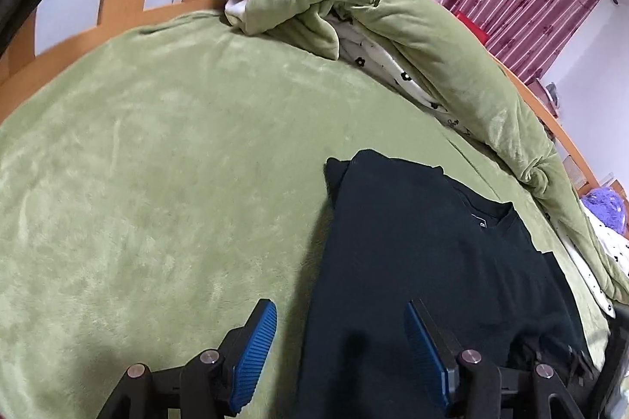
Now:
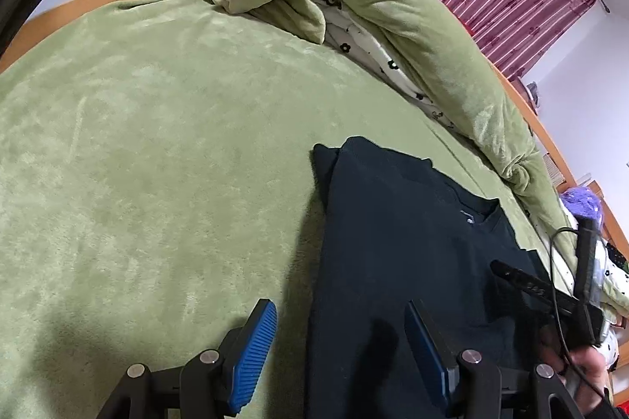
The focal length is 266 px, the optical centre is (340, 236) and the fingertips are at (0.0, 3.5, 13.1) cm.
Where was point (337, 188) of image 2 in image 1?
[345, 197]
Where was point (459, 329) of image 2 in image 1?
[463, 330]
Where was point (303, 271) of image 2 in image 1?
[314, 268]
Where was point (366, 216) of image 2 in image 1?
[371, 220]
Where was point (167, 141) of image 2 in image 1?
[196, 158]
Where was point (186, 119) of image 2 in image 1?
[212, 138]
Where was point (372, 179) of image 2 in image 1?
[379, 188]
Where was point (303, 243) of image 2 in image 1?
[315, 245]
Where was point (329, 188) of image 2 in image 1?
[337, 197]
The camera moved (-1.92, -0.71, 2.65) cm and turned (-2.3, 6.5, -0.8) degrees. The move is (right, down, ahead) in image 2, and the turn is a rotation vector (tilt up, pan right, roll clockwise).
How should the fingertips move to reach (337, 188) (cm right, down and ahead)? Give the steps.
Match in image 1: (345, 197)
Lens distortion: small
Without the rotation = (345, 197) rotated by (2.3, -6.5, 0.8) degrees = (315, 186)
Shift in x = 315 − 337 = -22 px
Pixels from centre = 315 − 340 = -25 px
Depth = (focal length × move right − pixels from centre × move ahead) / shift = (266 × (-1.92) − (-25) × 2.65) / (-22) = (-510.72 − (-66.25)) / (-22) = -444.47 / (-22) = 20.2 cm
Right of the camera = (x − centre x) × depth / focal length = (337 − 340) × 20.2 / 266 = -0.2 cm
Down from the camera = (y − centre y) × depth / focal length = (188 − 236) × 20.2 / 266 = -3.6 cm
Offset = (right, down, depth) − fingertips = (-0.2, -3.6, 20.2) − (0.0, 3.5, 13.1) = (-0.2, -7.1, 7.1) cm
Between the fingers? no
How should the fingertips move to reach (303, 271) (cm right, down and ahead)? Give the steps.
Match in image 1: (314, 268)
Lens distortion: small
Without the rotation = (314, 268) rotated by (2.3, -6.5, 0.8) degrees = (283, 257)
Shift in x = 283 − 303 = -20 px
Pixels from centre = 283 − 340 = -57 px
Depth = (focal length × move right − pixels from centre × move ahead) / shift = (266 × (-1.92) − (-57) × 2.65) / (-20) = (-510.72 − (-151.05)) / (-20) = -359.67 / (-20) = 18.0 cm
Right of the camera = (x − centre x) × depth / focal length = (303 − 340) × 18.0 / 266 = -2.5 cm
Down from the camera = (y − centre y) × depth / focal length = (271 − 236) × 18.0 / 266 = 2.4 cm
Offset = (right, down, depth) − fingertips = (-2.5, 2.4, 18.0) − (0.0, 3.5, 13.1) = (-2.5, -1.1, 4.9) cm
Between the fingers? no
